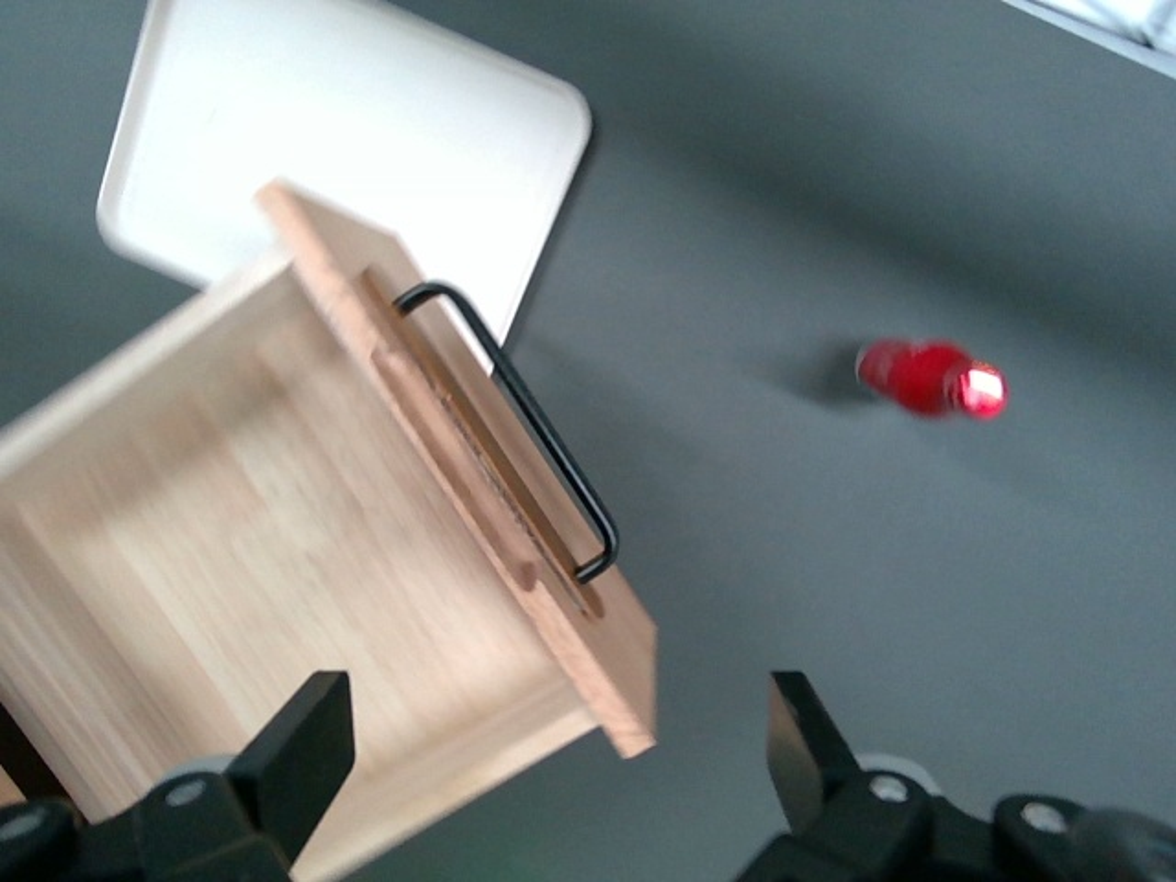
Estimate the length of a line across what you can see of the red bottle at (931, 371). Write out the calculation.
Real span ≈ 5.0 cm
Endpoints: (930, 416), (933, 341)
Span in pixels = √((933 − 930)² + (416 − 341)²) = 75 px
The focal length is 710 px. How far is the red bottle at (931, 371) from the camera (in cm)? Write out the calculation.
Depth = focal length × real span ÷ span in pixels = 710 × 5.0 ÷ 75 = 47.3 cm
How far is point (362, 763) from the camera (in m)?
0.44
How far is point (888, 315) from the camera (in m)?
0.57
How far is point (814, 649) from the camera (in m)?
0.62
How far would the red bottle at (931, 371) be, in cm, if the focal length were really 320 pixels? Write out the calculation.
Depth = focal length × real span ÷ span in pixels = 320 × 5.0 ÷ 75 = 21.3 cm
